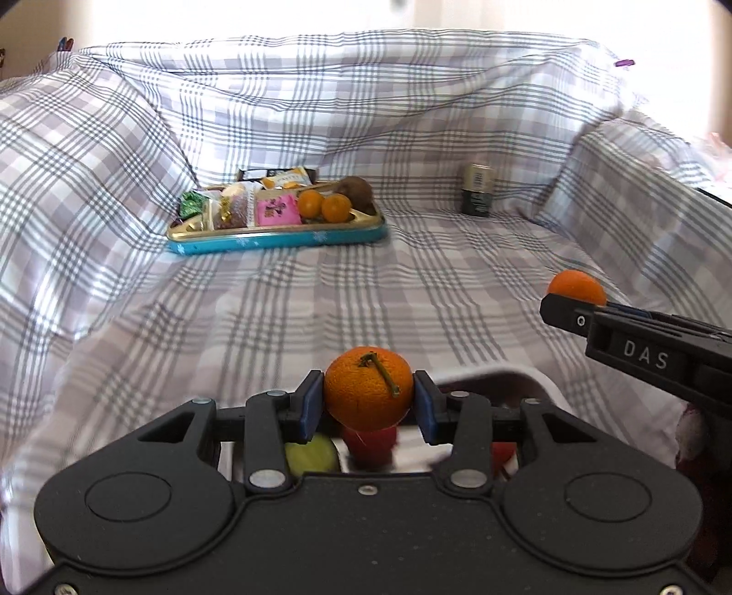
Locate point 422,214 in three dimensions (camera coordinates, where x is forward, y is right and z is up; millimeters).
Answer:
(535, 86, 135)

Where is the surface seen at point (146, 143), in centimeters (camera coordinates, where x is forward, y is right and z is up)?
(41.7, -35.6, 24.6)

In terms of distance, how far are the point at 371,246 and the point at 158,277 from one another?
271 mm

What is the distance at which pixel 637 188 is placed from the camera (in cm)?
34.9

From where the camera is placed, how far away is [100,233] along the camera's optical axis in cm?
32.1

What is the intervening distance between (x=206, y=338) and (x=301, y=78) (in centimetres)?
46.6

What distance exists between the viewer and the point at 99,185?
321mm

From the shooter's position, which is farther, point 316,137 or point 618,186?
point 316,137

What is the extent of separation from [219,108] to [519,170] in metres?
0.531

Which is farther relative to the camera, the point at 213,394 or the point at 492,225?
the point at 492,225

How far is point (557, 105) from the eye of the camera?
1.546 ft

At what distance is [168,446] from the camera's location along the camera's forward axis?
6.3 cm

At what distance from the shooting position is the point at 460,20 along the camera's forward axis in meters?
0.457

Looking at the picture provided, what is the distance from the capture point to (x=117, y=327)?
0.238m

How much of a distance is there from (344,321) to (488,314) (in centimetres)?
14.7

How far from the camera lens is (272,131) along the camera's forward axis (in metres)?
0.494

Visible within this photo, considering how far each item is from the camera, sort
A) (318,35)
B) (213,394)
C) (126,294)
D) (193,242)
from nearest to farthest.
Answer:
(213,394)
(126,294)
(193,242)
(318,35)
